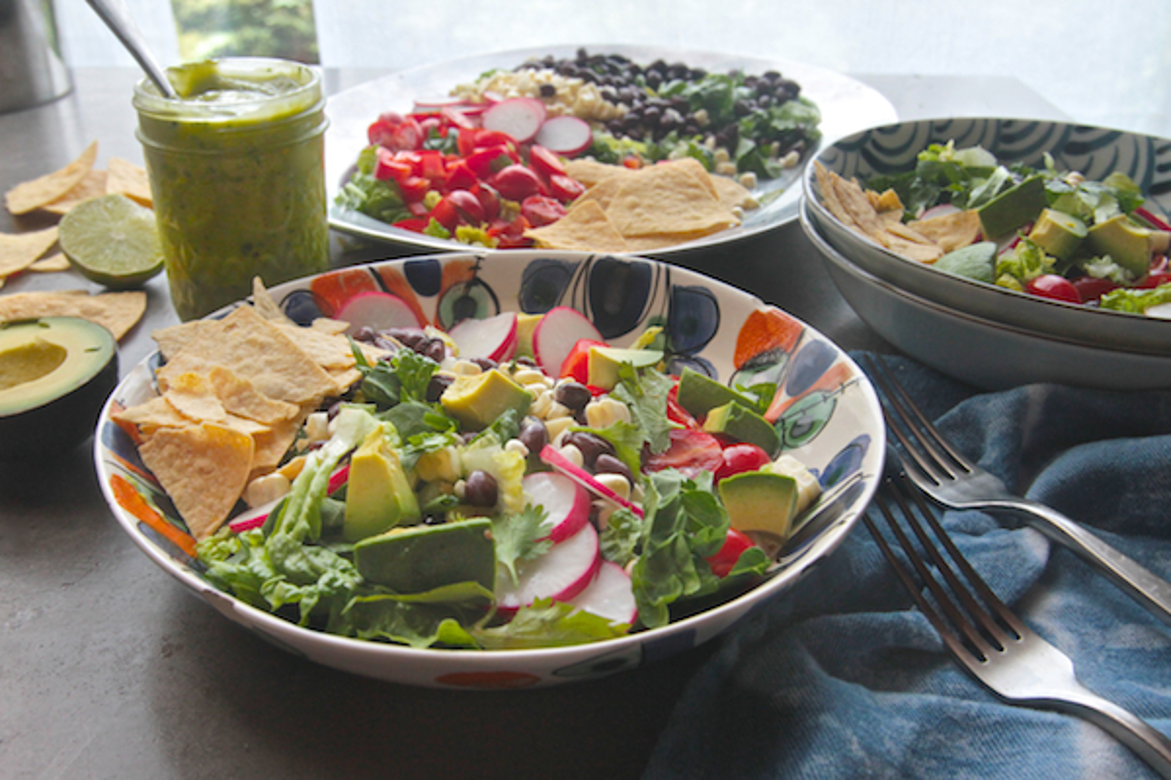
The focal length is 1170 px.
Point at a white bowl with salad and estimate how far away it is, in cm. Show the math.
Pixel: (500, 467)
Endpoints: (102, 478), (881, 449)
Size in the image = √((881 − 102)² + (478 − 449)²) = 780 px
Physical size ≈ 21.5 cm
Distance from the camera = focal length × physical size / size in the image = 1170 × 21.5 / 780 = 32.2 cm
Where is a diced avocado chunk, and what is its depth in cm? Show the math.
Pixel: (430, 556)
Endpoints: (354, 562), (494, 550)
Size in the image = √((494 − 354)² + (562 − 550)²) = 141 px
Physical size ≈ 3.4 cm
Distance from the camera = focal length × physical size / size in the image = 1170 × 3.4 / 141 = 28.2 cm
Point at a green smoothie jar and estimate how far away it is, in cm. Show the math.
Pixel: (237, 178)
Endpoints: (233, 301), (239, 59)
Size in the image = √((239 − 233)² + (301 − 59)²) = 242 px
Physical size ≈ 8.6 cm
Distance from the camera = focal length × physical size / size in the image = 1170 × 8.6 / 242 = 41.6 cm
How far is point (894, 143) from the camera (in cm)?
52.9
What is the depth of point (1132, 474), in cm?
35.9
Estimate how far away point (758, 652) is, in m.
0.30
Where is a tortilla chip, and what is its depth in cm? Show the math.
Pixel: (254, 357)
Endpoints: (157, 334), (332, 381)
Size in the image = √((332 − 157)² + (381 − 334)²) = 181 px
Physical size ≈ 5.6 cm
Distance from the camera = focal length × physical size / size in the image = 1170 × 5.6 / 181 = 36.2 cm
